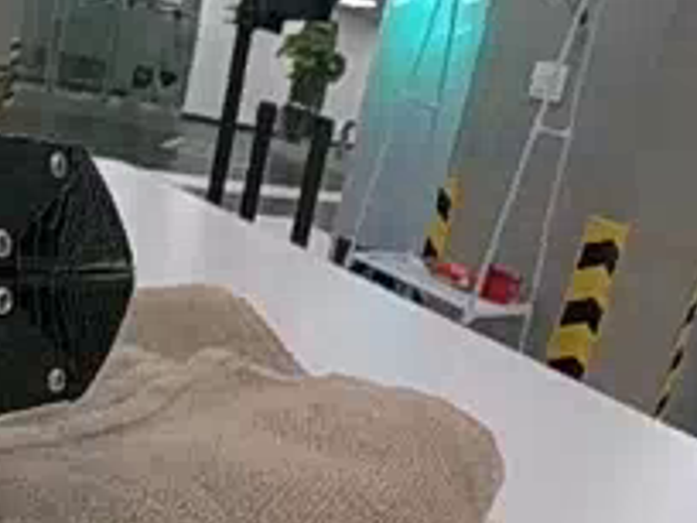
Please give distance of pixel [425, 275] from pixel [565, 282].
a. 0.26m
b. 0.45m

b. 0.45m

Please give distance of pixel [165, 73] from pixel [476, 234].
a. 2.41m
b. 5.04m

b. 5.04m

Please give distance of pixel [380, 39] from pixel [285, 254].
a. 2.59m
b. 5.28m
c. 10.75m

a. 2.59m

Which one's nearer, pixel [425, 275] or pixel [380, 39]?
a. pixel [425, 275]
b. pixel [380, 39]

a. pixel [425, 275]

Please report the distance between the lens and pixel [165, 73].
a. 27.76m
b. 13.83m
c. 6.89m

c. 6.89m

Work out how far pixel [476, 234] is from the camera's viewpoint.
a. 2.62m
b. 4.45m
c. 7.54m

a. 2.62m

